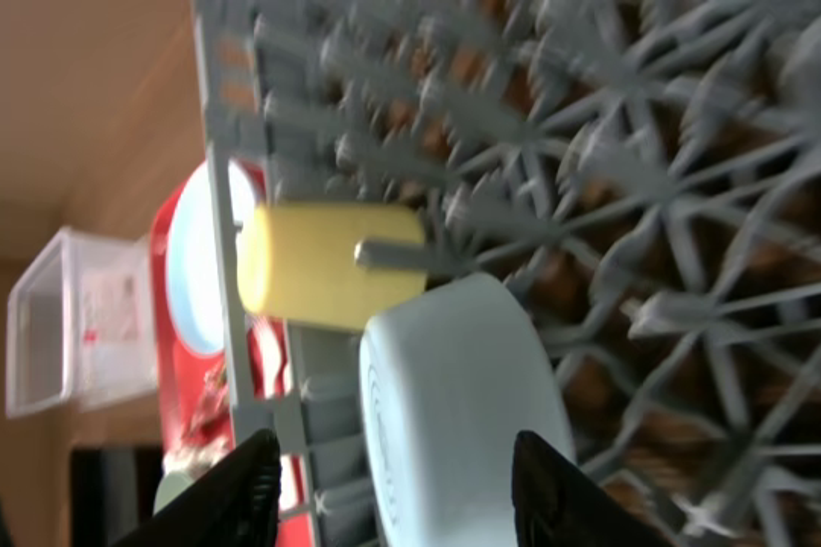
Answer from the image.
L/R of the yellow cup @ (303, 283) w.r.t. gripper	left
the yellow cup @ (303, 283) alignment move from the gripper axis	left by 4.4 centimeters and down by 3.1 centimeters
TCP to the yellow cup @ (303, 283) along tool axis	13.8 centimeters
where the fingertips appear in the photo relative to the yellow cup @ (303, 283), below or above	below
